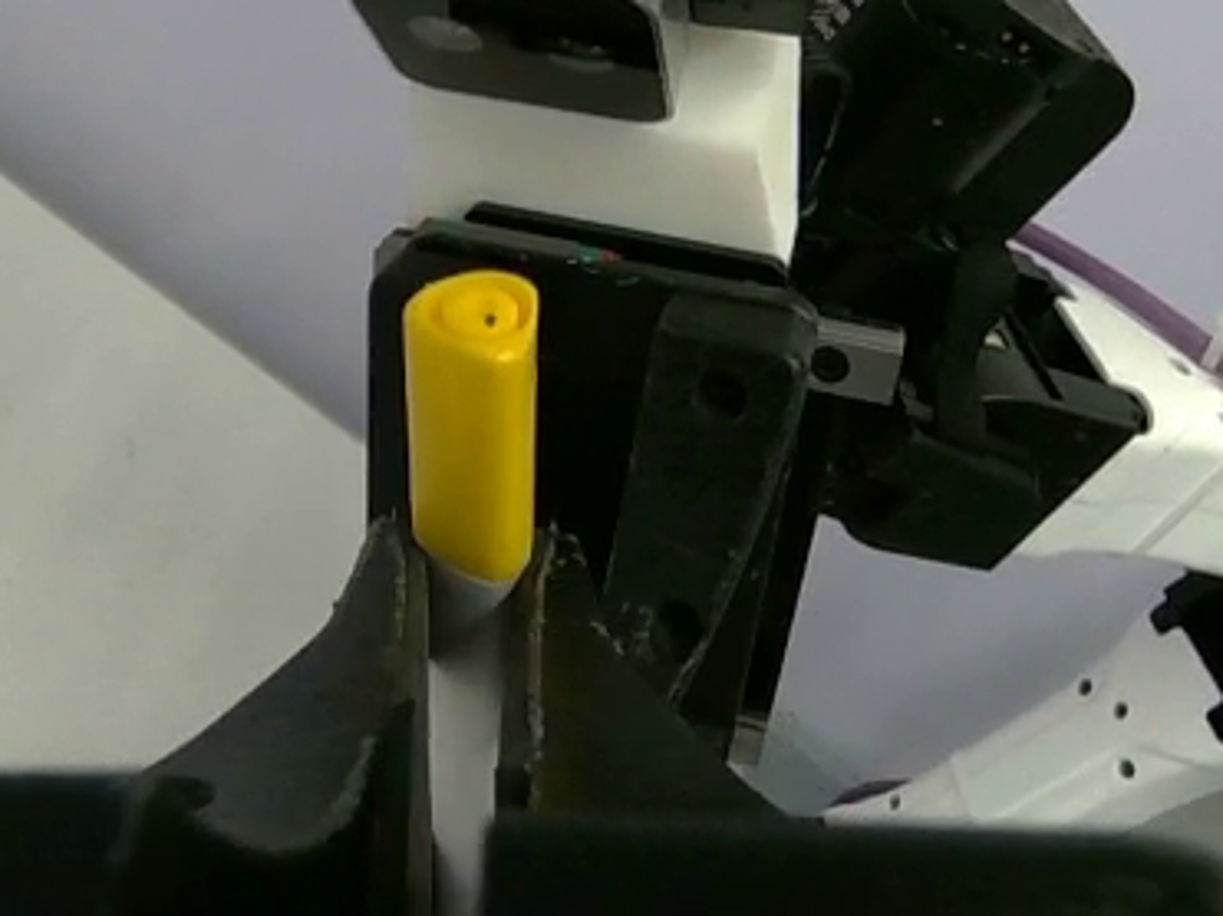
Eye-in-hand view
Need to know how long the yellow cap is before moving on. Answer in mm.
30mm

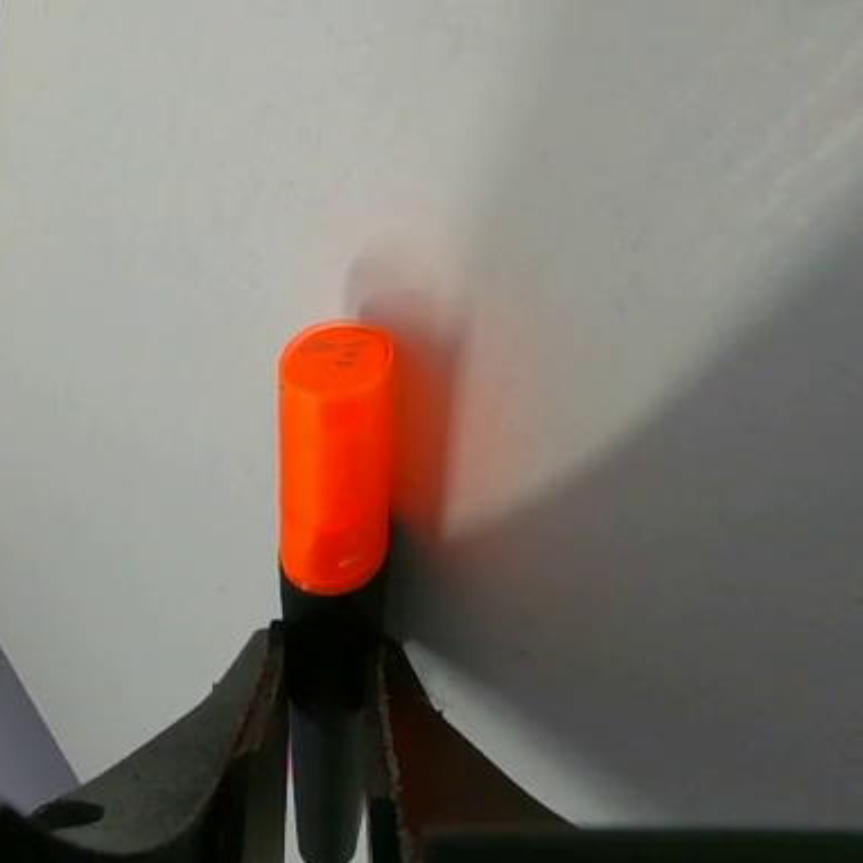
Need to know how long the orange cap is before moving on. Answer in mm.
39mm

